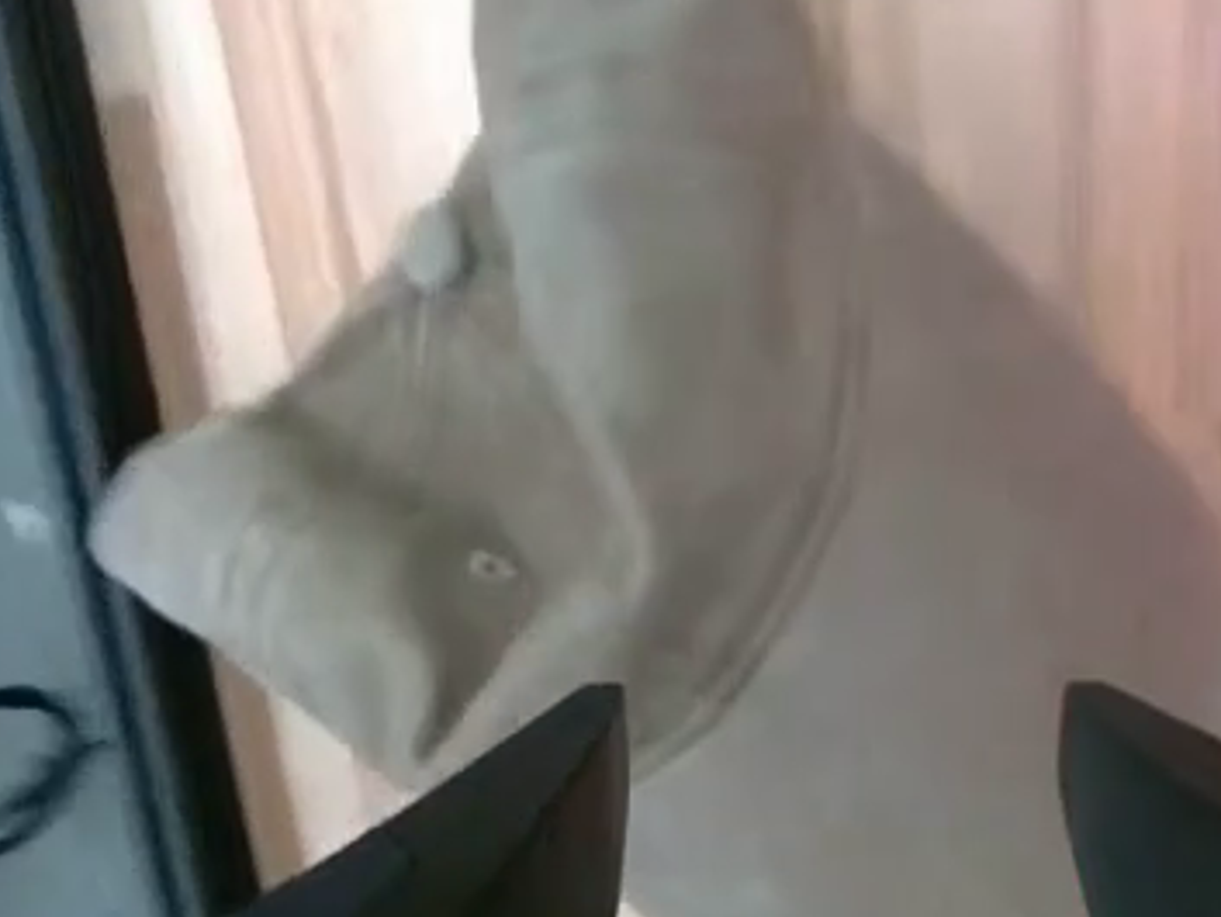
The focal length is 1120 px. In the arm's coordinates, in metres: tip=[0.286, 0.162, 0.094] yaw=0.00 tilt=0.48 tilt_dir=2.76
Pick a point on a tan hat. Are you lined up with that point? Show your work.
Tan hat: at (773, 538)
Where the gripper would land: (1035, 584)
Offset right in the picture ≈ -0.036 m
Offset up in the picture ≈ 0.009 m
Picture right, in the arm's axes = (cos(yaw), sin(yaw)) = (cos(0.00), sin(0.00)) = (1.000, 0.000)
Picture up, in the arm's axes = (-sin(yaw), cos(yaw)) = (0.000, 1.000)
Move = offset right × picture right + offset up × picture up = -0.036 × (1.000, 0.000) + 0.009 × (0.000, 1.000) = (-0.036, 0.009) m
Target = tip + move = (0.286, 0.162) + (-0.036, 0.009) = (0.250, 0.171) m
Distance to move = √((-0.036)² + 0.009²) = 0.037 m
Lined up (within 0.02 m)? 0.037 ≥ 0.02, so no
